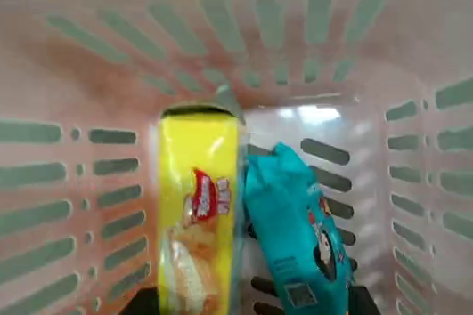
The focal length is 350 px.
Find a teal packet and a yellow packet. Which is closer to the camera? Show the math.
Teal packet: at (300, 249), depth ~ 18.6 cm
Yellow packet: at (199, 249), depth ~ 14.0 cm
Depths: 14.0 < 18.6
Answer: yellow packet
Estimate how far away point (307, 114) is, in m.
0.228
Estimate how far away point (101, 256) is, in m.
0.175
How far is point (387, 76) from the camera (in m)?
0.175
